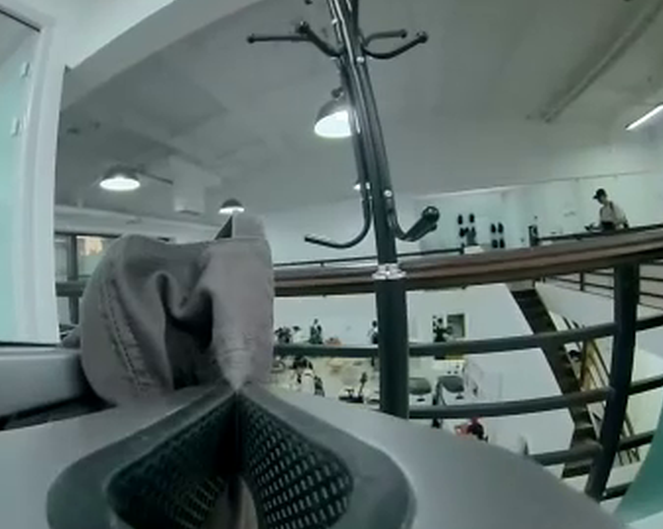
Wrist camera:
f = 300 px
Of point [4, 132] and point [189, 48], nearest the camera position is point [4, 132].
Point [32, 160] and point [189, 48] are 216 centimetres apart.
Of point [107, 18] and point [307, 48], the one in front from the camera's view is point [107, 18].
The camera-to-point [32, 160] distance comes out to 82 centimetres.
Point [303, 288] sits 87 centimetres from the camera.
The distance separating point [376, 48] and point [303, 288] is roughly 315 centimetres.
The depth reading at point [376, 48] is 284 centimetres.
